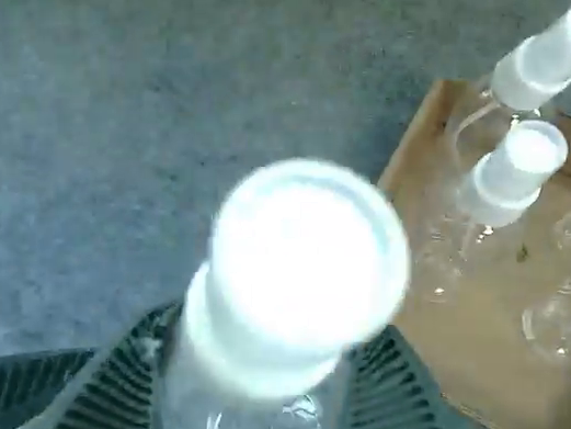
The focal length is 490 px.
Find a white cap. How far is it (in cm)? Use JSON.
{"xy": [502, 185], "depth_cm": 17.1}
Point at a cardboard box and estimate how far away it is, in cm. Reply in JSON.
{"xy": [556, 410], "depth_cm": 25.0}
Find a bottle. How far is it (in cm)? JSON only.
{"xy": [458, 238], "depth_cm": 28.7}
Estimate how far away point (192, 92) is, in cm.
34.9
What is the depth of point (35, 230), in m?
0.327
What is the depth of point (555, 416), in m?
0.249
